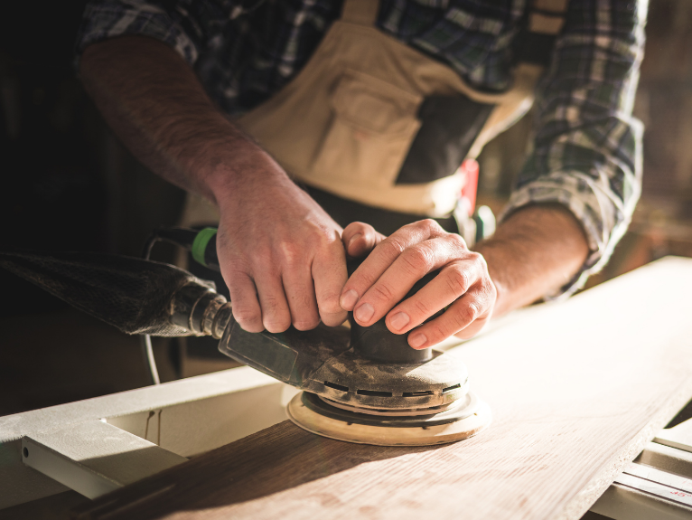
- Kindly provide the distance between the orbital sander at [306, 361] and the sanding disc at [390, 424]. I need it in cm.
- 7.7cm.
- From where this photo was taken, how far away is the sanding disc at [390, 424]? I need it in cm.
- 49.2cm.
- Judge whether the orbital sander at [306, 361] lies more than 80cm away from the camera. (yes/no)
- No.
- What depth would a depth sensor at the camera report for point [279, 285]? I need it in cm.
- 47.9cm.
- What distance is there between point [254, 193] and point [393, 439]? I need it in cm.
- 20.7cm.
- What distance is point [445, 288] from the camera at? I need it in cm.
- 49.2cm.
- Is point [393, 439] nearer than 90cm to the camera or not? (yes/no)
- Yes.
